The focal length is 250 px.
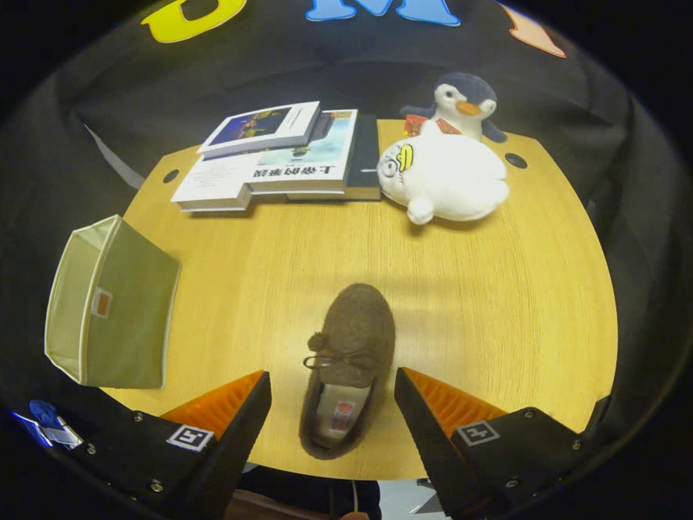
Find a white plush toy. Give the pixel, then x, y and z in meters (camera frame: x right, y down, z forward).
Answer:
(446, 176), at (0.128, -0.124, 0.294)

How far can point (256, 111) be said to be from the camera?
1.557 feet

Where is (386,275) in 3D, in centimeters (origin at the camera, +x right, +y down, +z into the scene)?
(5.4, 2.3, 34.3)

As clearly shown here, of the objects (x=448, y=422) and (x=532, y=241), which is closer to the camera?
(x=448, y=422)

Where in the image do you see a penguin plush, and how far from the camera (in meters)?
[465,102], 0.263 meters

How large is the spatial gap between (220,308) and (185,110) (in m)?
0.692

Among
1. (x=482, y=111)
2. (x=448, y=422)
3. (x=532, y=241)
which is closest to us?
(x=448, y=422)

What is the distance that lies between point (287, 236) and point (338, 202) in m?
0.108

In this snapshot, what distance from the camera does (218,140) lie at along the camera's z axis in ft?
1.396

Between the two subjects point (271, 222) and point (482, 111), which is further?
point (271, 222)

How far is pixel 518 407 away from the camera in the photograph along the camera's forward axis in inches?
8.67

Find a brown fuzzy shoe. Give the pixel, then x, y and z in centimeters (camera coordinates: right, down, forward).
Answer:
[348,358], at (0.3, 11.0, 23.0)

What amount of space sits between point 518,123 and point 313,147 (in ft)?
1.826

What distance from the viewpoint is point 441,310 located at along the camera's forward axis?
1.007 ft

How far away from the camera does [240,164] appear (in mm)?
406

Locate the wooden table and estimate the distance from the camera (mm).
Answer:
[490, 296], 304 mm

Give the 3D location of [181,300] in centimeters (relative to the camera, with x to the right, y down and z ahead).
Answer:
(-28.2, 7.6, 36.5)

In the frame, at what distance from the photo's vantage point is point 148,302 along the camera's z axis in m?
0.306

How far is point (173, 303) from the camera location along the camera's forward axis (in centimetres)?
36.4

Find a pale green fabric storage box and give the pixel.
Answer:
(109, 304)

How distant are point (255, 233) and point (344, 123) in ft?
0.958

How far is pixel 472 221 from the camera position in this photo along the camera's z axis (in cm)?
36.6
